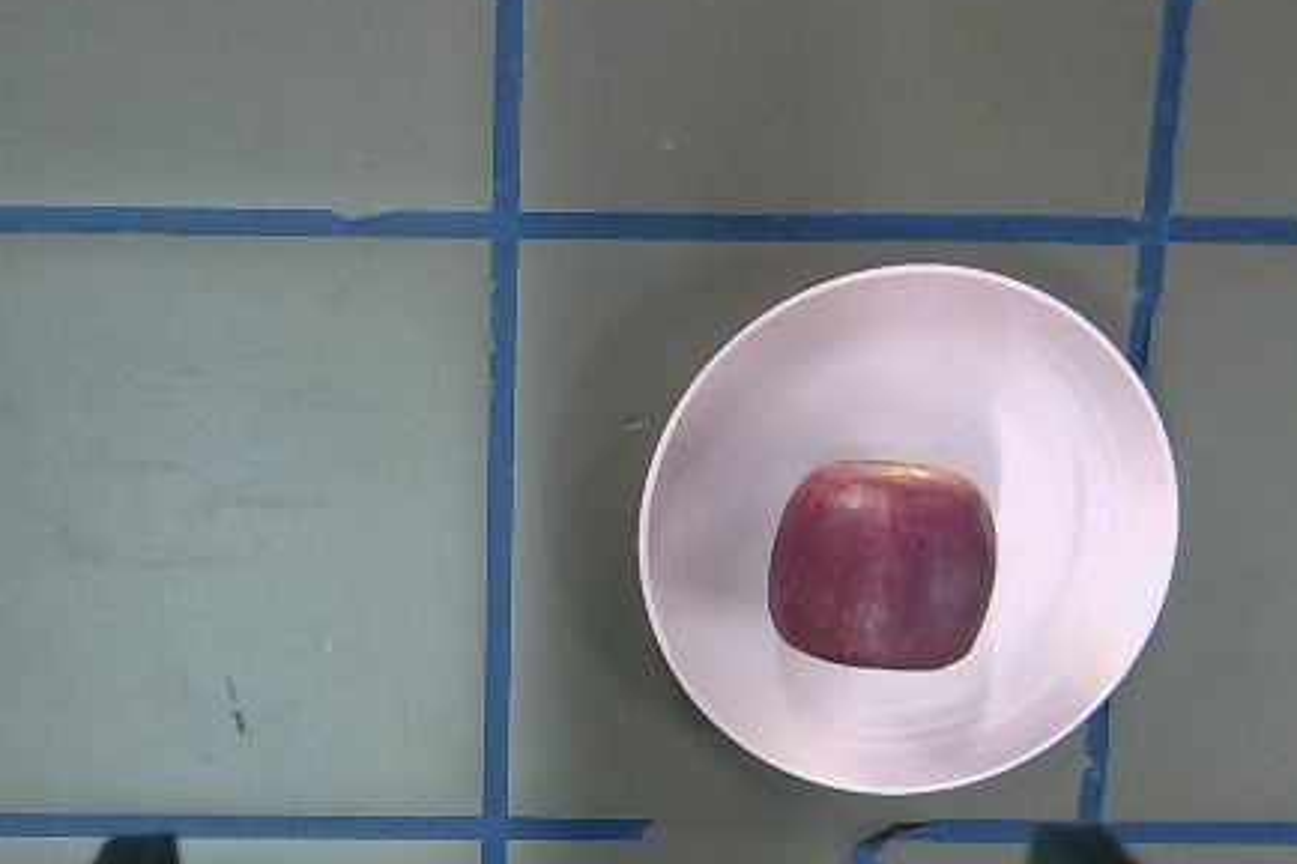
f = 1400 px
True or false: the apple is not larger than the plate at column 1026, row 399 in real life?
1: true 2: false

1: true

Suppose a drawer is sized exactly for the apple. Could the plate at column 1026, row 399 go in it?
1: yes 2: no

2: no

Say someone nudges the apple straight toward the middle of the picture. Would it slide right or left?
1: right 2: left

2: left

